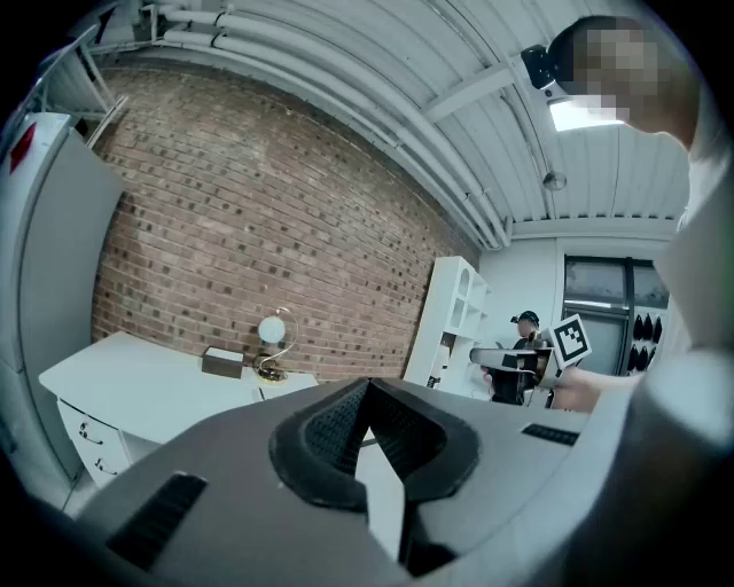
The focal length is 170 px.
If you stretched a string from pixel column 391, row 245 straight to pixel column 367, row 298, how long would it be?
46.7 cm
How much distance separates the camera from pixel column 392, row 190?
130.7 cm
In terms of depth, which comes first from the camera: pixel column 291, row 140 or pixel column 391, row 245?
pixel column 291, row 140
I'm wondering how far pixel column 332, row 355 is from pixel column 392, row 190.
136.6 cm
Can you tell me which is farther away, pixel column 313, row 377 or pixel column 367, row 298?
pixel column 367, row 298
Estimate, in the real 3D scene, the distance from pixel column 313, row 377 to pixel column 303, row 174.
128.4 cm
What's the distance from my viewpoint to pixel column 332, row 355?
112.2 cm
